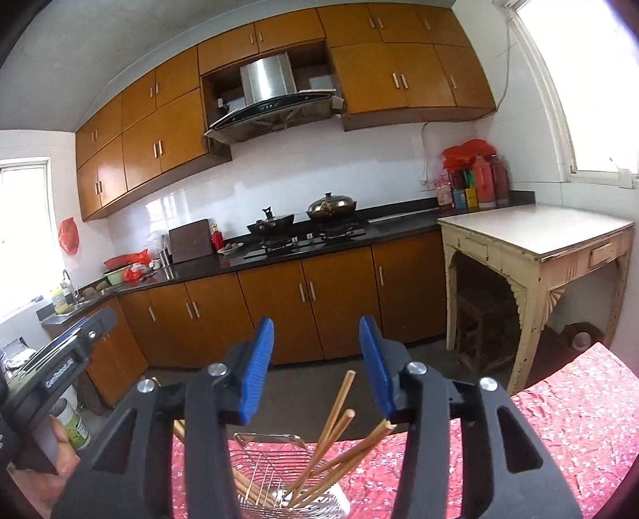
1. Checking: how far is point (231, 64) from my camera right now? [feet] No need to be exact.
It's roughly 4 ft from the lens.
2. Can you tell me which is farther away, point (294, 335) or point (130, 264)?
Point (130, 264).
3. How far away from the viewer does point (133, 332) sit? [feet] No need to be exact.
Around 5 ft.
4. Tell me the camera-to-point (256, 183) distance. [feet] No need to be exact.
Point (256, 183) sits about 6 ft away.
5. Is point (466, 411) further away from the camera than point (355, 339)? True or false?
False.
